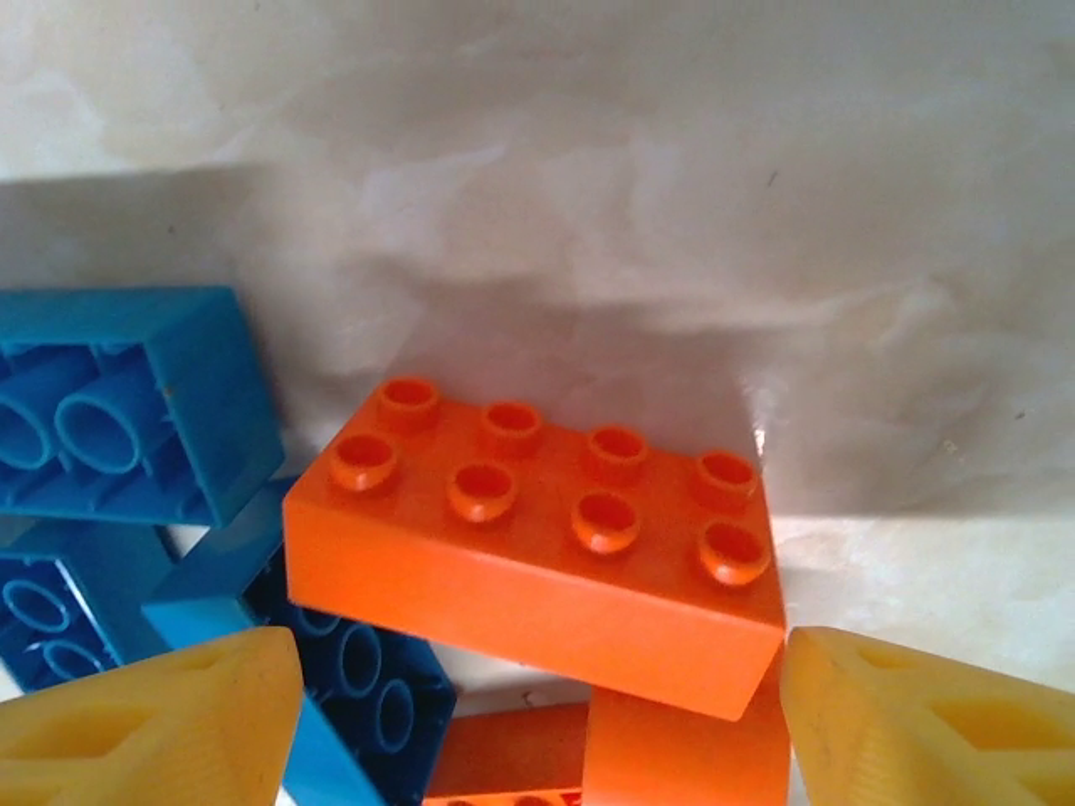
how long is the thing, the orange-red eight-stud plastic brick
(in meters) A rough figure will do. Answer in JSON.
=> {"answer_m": 0.06}
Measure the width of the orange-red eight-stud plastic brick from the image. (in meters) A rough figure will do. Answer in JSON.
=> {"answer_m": 0.03}
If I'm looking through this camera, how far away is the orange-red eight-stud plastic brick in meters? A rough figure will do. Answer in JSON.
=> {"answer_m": 0.08}
